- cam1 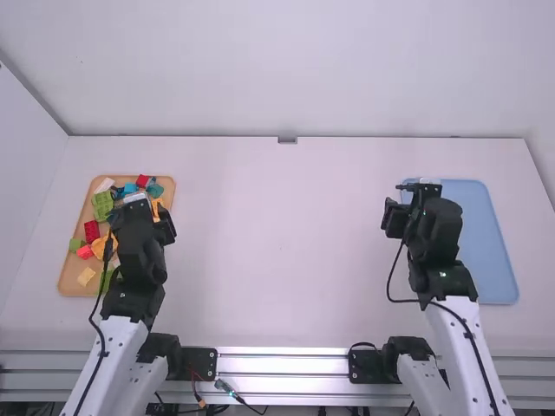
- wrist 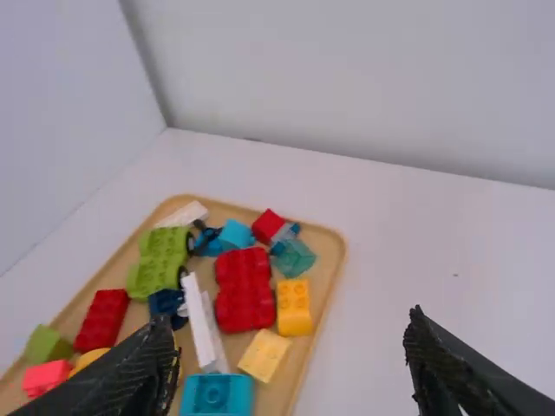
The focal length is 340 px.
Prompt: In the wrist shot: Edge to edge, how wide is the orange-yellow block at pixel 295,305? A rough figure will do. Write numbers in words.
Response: Three centimetres.

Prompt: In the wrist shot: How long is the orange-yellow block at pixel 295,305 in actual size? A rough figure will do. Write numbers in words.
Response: Six centimetres.

